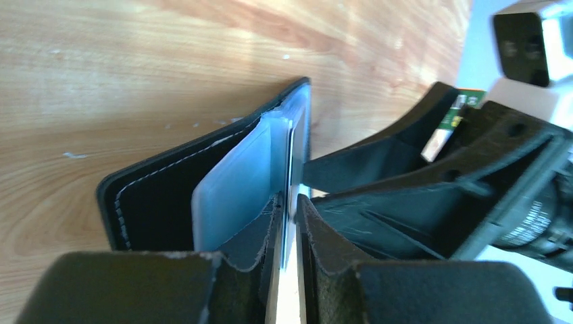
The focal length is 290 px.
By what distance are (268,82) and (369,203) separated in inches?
3.64

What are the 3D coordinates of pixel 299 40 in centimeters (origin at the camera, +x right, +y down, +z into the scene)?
(0.5, -8.1, 19.1)

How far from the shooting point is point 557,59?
143 mm

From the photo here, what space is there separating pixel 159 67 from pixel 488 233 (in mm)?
168

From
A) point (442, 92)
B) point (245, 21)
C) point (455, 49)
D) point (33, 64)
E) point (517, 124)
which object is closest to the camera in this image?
point (33, 64)

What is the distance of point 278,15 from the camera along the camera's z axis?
6.75 inches

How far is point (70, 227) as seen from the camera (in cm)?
11.0

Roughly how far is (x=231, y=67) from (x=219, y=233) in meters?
0.093

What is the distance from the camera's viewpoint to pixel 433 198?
14.4cm

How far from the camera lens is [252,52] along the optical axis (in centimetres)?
16.2

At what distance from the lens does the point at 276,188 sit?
139mm

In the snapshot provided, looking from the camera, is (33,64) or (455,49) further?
(455,49)

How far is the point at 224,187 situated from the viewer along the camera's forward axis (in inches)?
3.84

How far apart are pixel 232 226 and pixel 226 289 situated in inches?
2.78

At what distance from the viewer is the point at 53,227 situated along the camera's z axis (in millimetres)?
106

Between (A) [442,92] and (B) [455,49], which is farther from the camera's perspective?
(B) [455,49]

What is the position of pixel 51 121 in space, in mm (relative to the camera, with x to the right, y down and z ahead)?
(-83, -15, 99)
